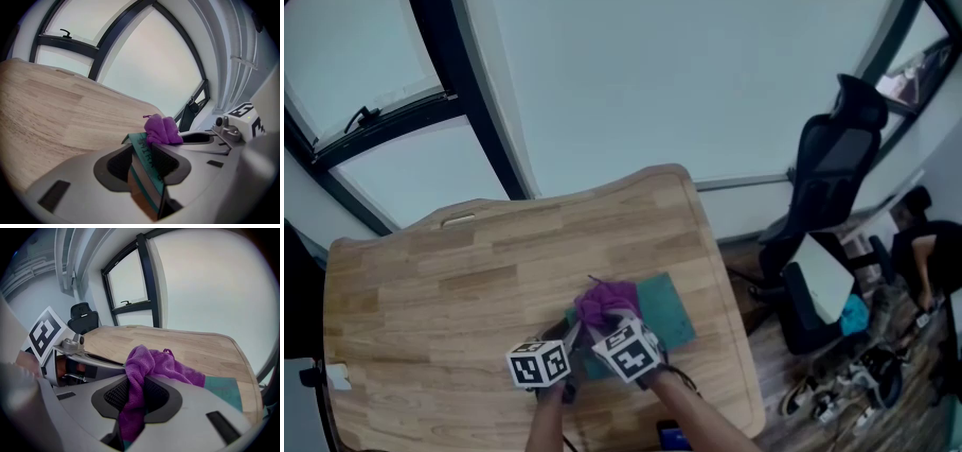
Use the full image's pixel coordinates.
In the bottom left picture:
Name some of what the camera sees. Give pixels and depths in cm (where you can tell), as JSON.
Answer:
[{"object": "teal cover", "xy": [224, 389]}, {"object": "cloth", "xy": [136, 377], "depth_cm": 8.7}]

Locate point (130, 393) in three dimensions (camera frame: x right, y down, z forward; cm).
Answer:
(-1.2, 7.4, 8.4)

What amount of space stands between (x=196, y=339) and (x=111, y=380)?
0.329m

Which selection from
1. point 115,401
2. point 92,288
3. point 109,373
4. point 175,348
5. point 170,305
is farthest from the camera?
point 92,288

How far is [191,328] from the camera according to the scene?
582 millimetres

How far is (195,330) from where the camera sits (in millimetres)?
561

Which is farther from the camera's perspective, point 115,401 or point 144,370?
point 144,370

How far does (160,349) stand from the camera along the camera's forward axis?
9.07 inches

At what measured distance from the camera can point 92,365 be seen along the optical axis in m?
0.078

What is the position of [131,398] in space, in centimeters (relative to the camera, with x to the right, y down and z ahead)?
(-1.1, 8.1, 8.0)

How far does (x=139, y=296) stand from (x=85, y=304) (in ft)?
2.615

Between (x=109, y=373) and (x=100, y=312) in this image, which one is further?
(x=100, y=312)

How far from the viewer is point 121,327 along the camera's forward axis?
59.9cm

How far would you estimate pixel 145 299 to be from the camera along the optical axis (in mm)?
696

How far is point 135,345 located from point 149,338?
74 mm

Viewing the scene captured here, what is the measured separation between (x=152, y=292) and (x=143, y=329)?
43.1 centimetres

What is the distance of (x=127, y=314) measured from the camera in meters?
0.996

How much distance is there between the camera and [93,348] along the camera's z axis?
1.136ft
